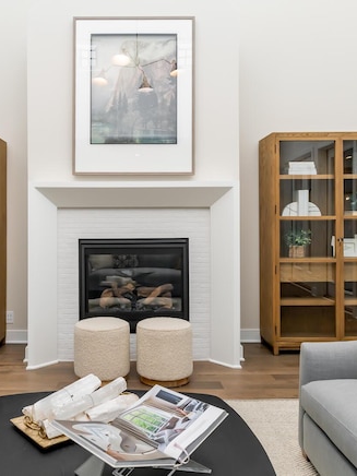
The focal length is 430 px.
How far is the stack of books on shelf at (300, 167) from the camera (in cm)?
373.4
